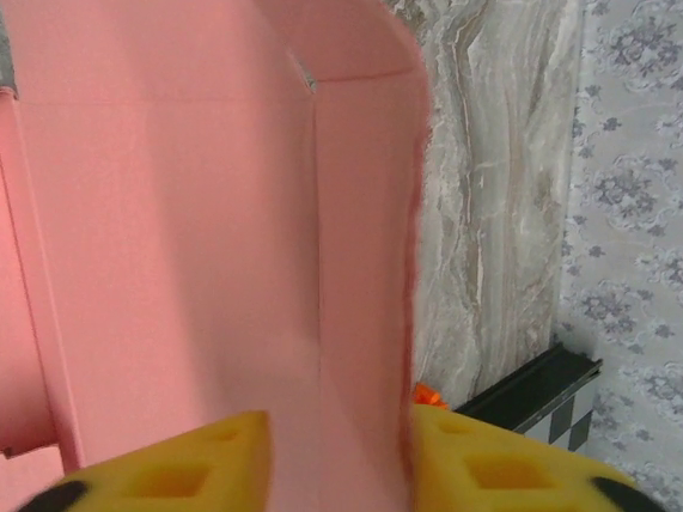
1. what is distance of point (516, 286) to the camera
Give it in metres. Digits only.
0.400
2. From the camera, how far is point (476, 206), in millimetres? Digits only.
340
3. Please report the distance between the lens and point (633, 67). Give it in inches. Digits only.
14.6
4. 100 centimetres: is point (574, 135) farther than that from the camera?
no
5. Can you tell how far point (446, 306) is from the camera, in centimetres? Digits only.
34.9
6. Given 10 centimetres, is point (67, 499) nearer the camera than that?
yes
